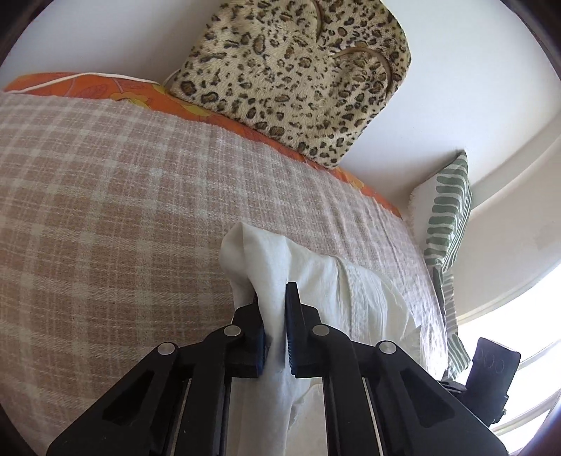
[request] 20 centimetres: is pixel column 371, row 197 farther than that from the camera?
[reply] Yes
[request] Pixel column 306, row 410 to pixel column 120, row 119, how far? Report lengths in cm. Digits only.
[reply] 34.2
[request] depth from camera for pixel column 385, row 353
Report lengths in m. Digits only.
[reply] 0.062
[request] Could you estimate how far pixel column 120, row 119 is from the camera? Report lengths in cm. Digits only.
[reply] 16.8
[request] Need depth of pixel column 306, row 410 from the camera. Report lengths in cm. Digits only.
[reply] 13.5
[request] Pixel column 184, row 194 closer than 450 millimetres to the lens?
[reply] Yes
